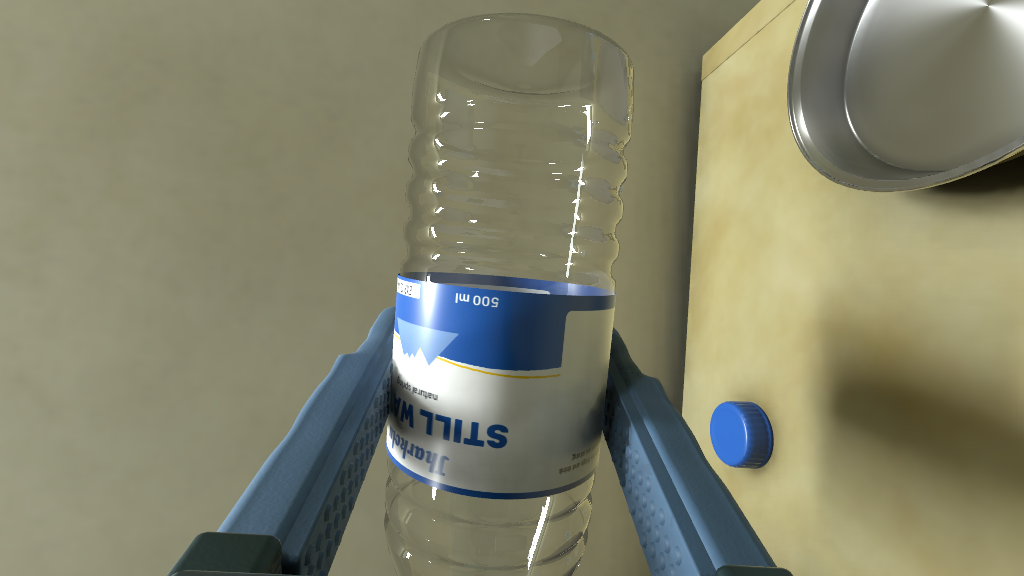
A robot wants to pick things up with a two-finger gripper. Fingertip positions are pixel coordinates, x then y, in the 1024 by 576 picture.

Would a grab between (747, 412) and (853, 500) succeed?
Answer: No

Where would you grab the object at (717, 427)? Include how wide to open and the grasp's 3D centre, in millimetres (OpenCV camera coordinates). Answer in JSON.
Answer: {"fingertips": [[741, 380], [751, 493]], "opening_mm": 53, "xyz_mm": [115, 72, 225]}

